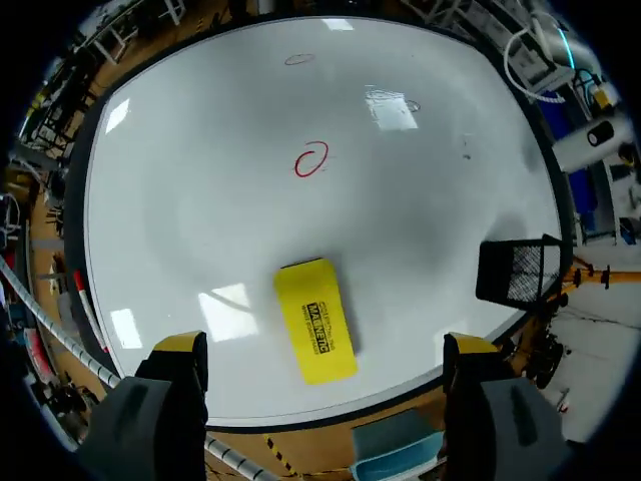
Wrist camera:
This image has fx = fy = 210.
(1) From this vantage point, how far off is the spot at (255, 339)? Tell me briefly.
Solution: About 181 millimeters.
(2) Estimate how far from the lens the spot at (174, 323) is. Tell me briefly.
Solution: Close to 172 millimeters.
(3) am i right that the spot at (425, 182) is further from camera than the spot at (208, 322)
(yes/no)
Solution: Yes.
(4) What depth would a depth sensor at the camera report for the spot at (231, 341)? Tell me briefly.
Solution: Approximately 179 millimeters.
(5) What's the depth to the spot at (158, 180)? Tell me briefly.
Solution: Looks like 175 millimeters.
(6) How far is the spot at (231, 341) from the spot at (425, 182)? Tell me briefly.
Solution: Straight line: 261 millimeters.
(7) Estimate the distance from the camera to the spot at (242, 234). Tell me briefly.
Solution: The camera is 185 millimeters from the spot at (242, 234).
